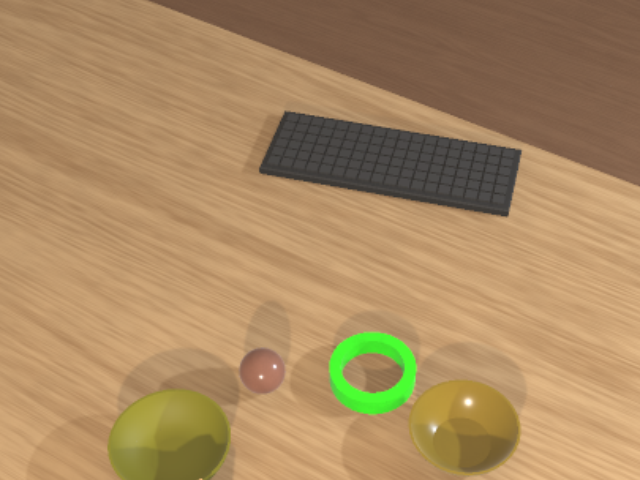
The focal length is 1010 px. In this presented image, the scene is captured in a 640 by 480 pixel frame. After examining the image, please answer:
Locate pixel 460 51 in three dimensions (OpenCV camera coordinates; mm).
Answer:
(384, -514, 2767)

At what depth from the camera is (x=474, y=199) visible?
4.561 ft

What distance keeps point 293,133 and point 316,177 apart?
0.327 ft

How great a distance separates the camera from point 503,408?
1.139 metres

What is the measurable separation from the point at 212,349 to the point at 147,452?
0.160 metres

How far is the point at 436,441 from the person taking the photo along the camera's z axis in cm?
114.0

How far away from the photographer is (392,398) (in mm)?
1158

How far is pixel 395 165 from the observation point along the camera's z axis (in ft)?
4.718

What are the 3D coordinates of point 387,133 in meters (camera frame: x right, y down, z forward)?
(0.100, -0.156, 1.484)

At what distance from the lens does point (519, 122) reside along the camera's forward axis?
8.406 feet

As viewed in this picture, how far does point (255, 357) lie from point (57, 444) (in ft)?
0.809

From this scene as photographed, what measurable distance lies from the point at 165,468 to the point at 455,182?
0.573m

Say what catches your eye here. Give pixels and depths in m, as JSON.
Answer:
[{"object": "keyboard", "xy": [394, 163], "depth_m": 1.440}, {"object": "bowl", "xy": [169, 441], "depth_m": 1.150}]

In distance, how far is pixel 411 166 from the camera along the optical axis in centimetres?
143.5

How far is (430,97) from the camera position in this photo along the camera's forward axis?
2.637 metres
